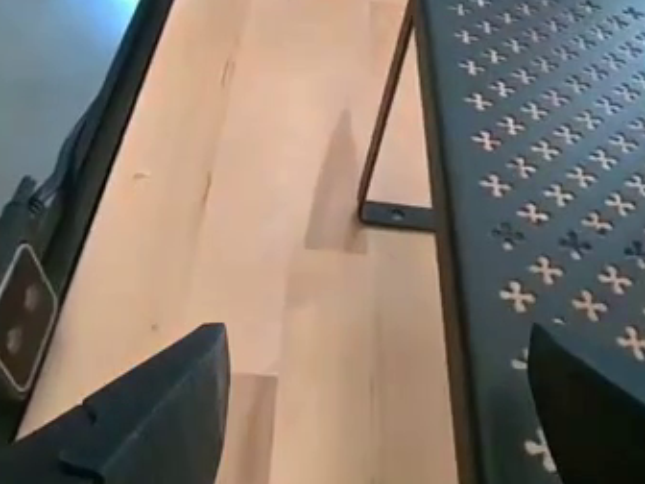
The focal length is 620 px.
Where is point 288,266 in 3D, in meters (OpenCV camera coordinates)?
(-0.016, 0.011, 0.301)

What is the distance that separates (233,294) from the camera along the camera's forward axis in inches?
11.27

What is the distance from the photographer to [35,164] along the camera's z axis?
4.842 ft

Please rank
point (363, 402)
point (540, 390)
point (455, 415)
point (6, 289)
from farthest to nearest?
point (363, 402)
point (6, 289)
point (455, 415)
point (540, 390)

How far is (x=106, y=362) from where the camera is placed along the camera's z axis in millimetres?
257

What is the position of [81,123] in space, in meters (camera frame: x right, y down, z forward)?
(-0.135, -0.066, 0.350)

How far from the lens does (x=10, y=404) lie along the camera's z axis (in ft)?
0.766

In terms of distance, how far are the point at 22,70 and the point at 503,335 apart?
1.832m

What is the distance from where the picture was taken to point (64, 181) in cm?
30.7

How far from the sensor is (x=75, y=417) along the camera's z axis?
0.070 m

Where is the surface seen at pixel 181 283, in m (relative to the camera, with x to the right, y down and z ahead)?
(-0.064, 0.019, 0.287)

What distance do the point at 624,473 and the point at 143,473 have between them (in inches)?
2.31

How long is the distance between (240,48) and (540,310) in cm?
32.8

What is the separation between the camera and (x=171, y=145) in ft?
1.127

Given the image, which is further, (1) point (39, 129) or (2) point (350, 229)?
(1) point (39, 129)

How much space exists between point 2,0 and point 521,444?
7.093 ft

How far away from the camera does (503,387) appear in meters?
0.116

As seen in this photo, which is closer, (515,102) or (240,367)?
(515,102)

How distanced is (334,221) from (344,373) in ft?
0.284

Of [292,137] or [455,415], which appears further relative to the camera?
[292,137]

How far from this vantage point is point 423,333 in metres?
0.285

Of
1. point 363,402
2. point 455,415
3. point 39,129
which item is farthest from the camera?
point 39,129

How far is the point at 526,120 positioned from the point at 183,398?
0.422ft
